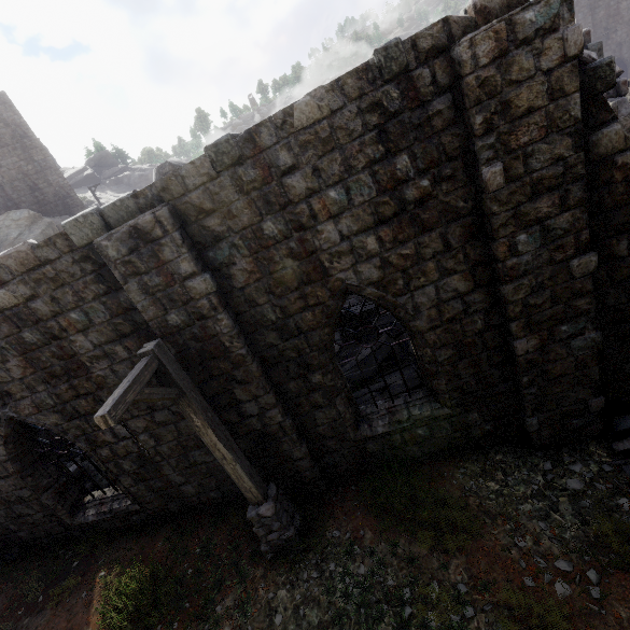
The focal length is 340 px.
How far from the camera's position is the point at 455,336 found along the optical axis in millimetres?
6048

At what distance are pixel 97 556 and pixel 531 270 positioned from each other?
1103 centimetres

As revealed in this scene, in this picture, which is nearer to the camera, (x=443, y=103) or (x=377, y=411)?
(x=443, y=103)

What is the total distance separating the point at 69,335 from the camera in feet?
20.9

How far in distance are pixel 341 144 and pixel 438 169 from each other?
142 cm

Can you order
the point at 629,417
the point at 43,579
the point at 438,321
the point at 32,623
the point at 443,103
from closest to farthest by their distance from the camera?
the point at 443,103
the point at 438,321
the point at 629,417
the point at 32,623
the point at 43,579

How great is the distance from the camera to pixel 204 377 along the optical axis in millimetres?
6268

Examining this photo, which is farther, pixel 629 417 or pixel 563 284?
pixel 629 417

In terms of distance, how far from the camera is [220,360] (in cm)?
609

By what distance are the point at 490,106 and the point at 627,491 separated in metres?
6.38

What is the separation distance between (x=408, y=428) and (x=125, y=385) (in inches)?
207

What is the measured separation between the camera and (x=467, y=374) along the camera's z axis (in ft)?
21.0

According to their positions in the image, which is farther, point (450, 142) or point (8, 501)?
point (8, 501)

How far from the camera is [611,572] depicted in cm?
482

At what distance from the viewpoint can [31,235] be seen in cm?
2917

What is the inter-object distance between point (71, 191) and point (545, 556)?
44.6 metres

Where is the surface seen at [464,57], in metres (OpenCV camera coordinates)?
(1.77, -3.05, 4.02)

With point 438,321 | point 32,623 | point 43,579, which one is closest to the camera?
point 438,321

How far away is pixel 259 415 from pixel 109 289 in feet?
11.4

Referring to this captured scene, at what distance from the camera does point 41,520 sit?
8.73 m

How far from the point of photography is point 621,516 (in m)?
5.37

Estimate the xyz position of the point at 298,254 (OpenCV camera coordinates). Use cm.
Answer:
(-26, -97, 551)

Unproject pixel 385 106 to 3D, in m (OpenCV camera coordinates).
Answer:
(0.93, -2.78, 4.53)
